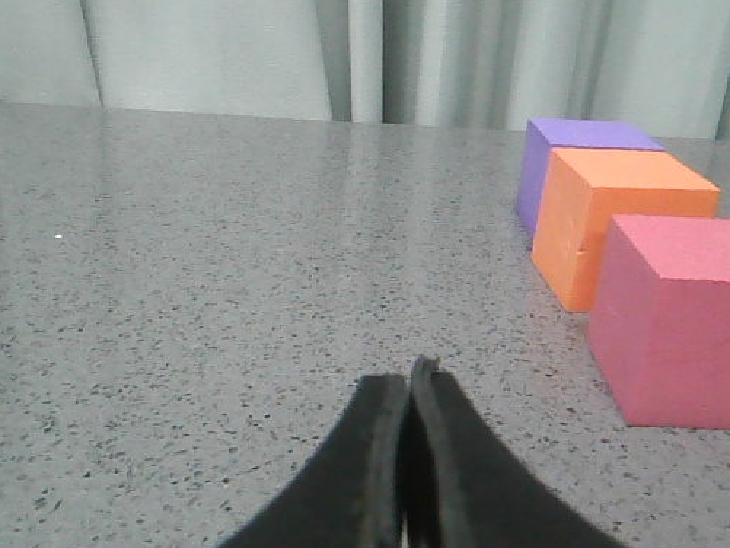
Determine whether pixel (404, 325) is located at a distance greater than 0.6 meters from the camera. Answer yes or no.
No.
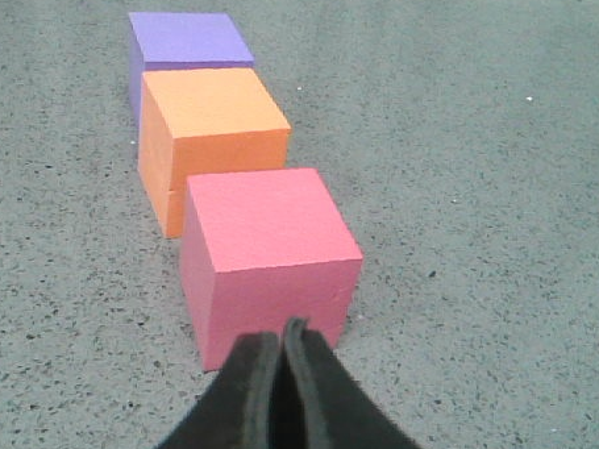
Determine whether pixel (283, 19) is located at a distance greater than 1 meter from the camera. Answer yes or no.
No.
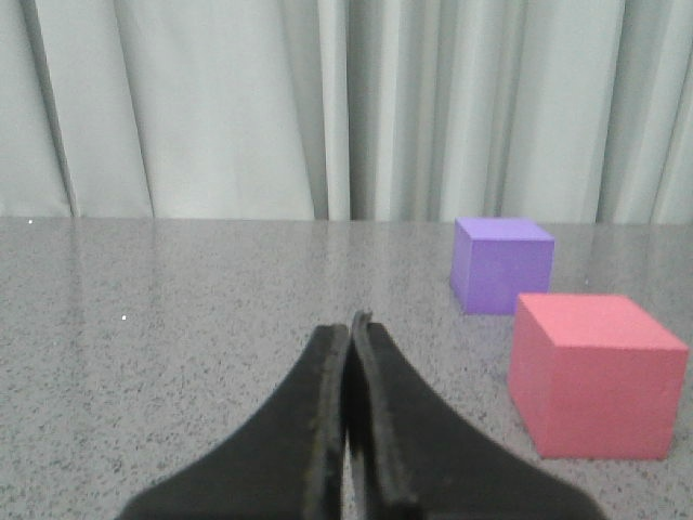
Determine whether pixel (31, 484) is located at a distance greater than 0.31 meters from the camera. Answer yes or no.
No.
